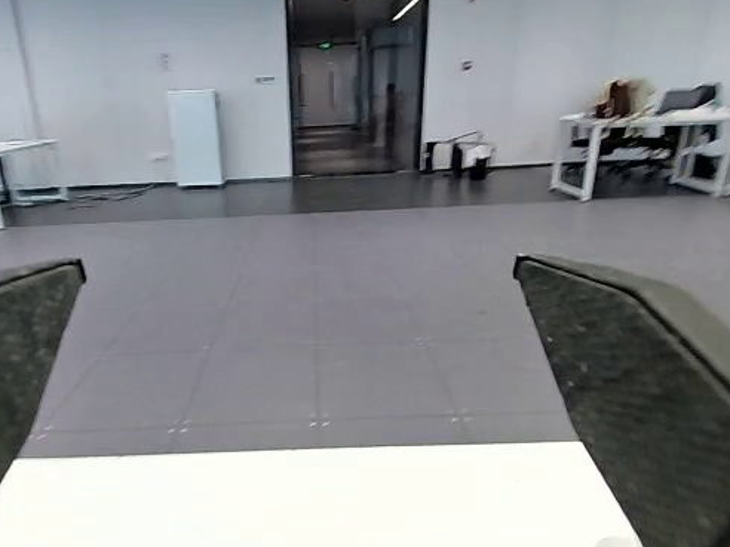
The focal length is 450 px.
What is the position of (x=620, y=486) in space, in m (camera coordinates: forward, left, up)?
(0.073, -0.039, -0.033)

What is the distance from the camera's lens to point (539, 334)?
0.307 ft

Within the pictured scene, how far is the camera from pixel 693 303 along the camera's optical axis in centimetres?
6.7

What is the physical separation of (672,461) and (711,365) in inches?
0.56

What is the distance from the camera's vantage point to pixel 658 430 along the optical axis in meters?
0.065

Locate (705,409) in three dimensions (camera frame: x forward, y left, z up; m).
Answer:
(0.057, -0.040, -0.016)

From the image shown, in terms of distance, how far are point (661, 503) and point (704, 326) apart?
0.96 inches

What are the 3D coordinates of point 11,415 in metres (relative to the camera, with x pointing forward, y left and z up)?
(0.072, 0.059, -0.024)

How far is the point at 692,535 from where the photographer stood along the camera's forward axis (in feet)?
0.192

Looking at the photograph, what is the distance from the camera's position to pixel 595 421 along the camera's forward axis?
78mm

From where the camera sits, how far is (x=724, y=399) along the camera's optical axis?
5.4 centimetres

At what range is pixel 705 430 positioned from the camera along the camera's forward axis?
5.7cm

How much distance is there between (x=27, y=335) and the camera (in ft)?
0.249

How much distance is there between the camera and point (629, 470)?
7.1cm
